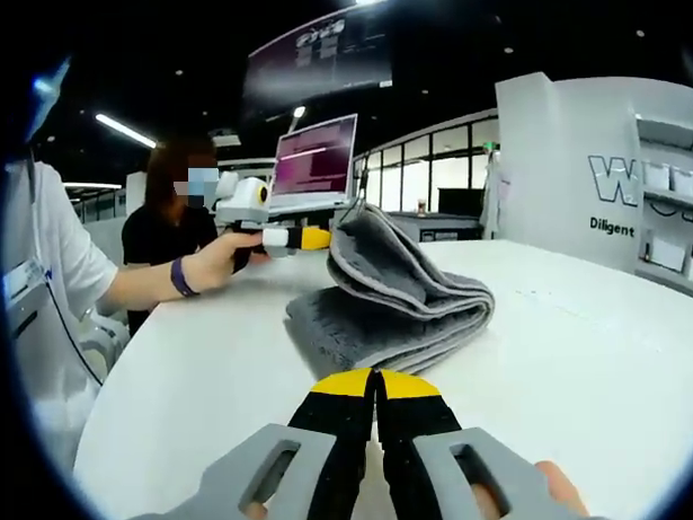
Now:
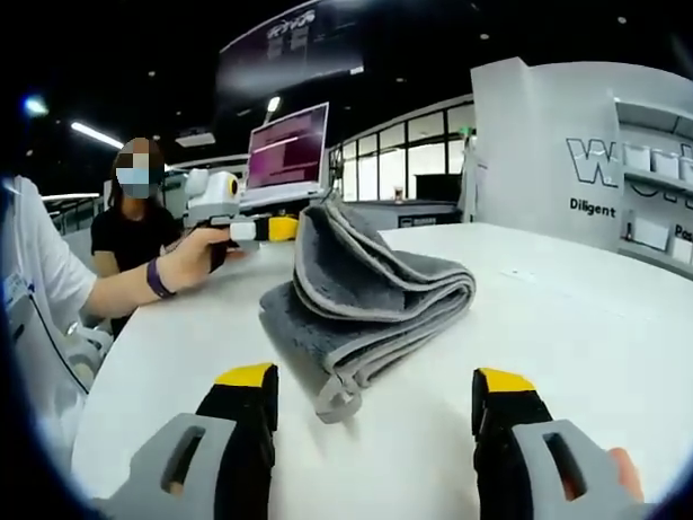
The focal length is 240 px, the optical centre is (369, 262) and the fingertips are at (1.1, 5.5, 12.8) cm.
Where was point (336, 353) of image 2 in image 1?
[362, 364]
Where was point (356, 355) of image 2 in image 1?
[379, 367]
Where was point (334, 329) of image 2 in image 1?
[361, 340]
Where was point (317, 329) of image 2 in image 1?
[344, 339]
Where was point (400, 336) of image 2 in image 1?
[421, 350]
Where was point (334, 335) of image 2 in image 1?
[360, 346]
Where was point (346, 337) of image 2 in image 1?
[372, 348]
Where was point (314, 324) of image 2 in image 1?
[342, 334]
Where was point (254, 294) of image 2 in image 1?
[276, 301]
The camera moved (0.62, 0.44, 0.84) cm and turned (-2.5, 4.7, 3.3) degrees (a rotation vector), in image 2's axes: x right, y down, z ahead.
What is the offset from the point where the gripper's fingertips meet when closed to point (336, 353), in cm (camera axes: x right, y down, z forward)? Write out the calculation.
Same point in image 1: (362, 364)
Lens distortion: too large to triangulate
Depth by eye ≈ 14.1 cm
Right of the camera ≈ -2.1 cm
Down from the camera ≈ 5.7 cm
From the fingertips = (right, down, depth) - fingertips = (-2.1, 5.7, 14.1) - (1.1, 5.5, 12.8) = (-3.2, 0.2, 1.3) cm
Is that point where the fingertips would close? maybe
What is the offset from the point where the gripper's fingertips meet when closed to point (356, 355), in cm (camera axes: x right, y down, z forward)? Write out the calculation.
Same point in image 1: (379, 367)
Lens distortion: small
Corrected for the turn = (379, 367) rotated by (2.5, -4.7, -3.3) degrees = (365, 354)
Disparity in x = 365 - 356 = 9 px, too small to triangulate
Depth by eye ≈ 15.3 cm
Right of the camera ≈ -0.9 cm
Down from the camera ≈ 6.3 cm
From the fingertips = (right, down, depth) - fingertips = (-0.9, 6.3, 15.3) - (1.1, 5.5, 12.8) = (-2.0, 0.8, 2.5) cm
Is that point where the fingertips would close? no
